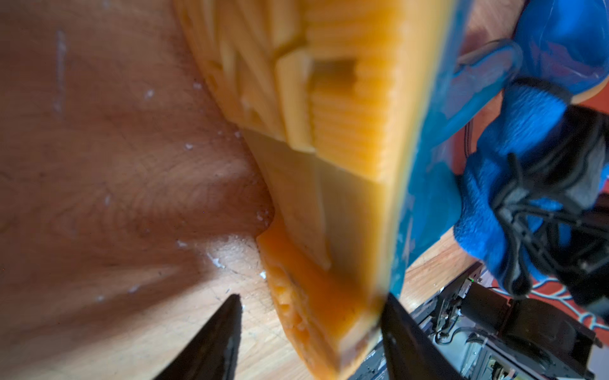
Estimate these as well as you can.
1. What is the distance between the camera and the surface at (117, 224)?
0.079 m
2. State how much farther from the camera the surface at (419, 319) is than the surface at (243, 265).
0.204 m
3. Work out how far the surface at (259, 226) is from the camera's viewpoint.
0.115 m
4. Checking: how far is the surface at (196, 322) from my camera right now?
0.107 m
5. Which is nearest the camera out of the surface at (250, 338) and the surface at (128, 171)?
the surface at (128, 171)
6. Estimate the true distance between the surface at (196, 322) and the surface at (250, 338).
0.039 m
